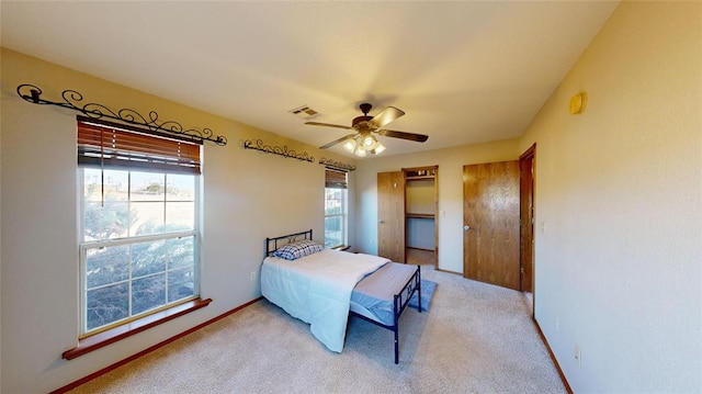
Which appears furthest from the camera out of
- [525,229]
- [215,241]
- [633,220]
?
[525,229]

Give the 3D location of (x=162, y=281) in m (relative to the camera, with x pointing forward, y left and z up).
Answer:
(2.22, 1.92, -0.86)

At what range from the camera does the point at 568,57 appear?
1.47m

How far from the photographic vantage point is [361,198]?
16.4 feet

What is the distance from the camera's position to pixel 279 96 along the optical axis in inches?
79.3

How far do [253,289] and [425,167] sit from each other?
349 centimetres

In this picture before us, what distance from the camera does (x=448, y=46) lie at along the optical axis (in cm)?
137

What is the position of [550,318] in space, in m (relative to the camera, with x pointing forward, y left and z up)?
(1.98, -1.82, -1.11)

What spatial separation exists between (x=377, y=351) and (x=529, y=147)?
2985mm

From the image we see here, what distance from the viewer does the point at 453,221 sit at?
392 cm

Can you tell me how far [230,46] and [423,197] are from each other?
4841 millimetres

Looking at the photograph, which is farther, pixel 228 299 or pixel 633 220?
pixel 228 299

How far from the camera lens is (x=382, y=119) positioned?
184cm

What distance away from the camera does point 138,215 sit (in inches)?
80.6

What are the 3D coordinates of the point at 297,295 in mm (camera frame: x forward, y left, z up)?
(2449, 601, -1116)

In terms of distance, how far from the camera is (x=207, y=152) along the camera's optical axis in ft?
7.95

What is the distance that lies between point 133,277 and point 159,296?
0.33 meters

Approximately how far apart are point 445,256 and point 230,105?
13.2ft

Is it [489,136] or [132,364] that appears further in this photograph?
[489,136]

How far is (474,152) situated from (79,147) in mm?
4727

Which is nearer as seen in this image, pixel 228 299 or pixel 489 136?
pixel 228 299

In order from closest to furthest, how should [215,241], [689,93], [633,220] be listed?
[689,93]
[633,220]
[215,241]
